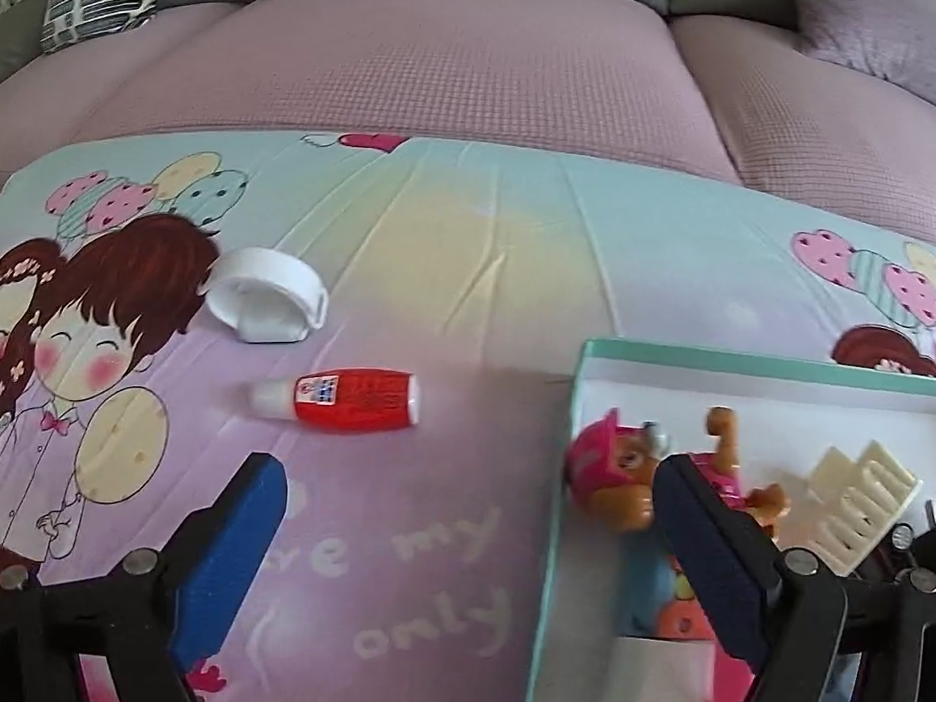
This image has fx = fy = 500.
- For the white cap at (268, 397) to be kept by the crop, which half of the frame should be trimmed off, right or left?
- right
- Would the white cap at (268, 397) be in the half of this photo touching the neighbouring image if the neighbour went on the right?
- no
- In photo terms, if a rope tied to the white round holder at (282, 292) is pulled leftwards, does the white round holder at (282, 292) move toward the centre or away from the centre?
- away from the centre
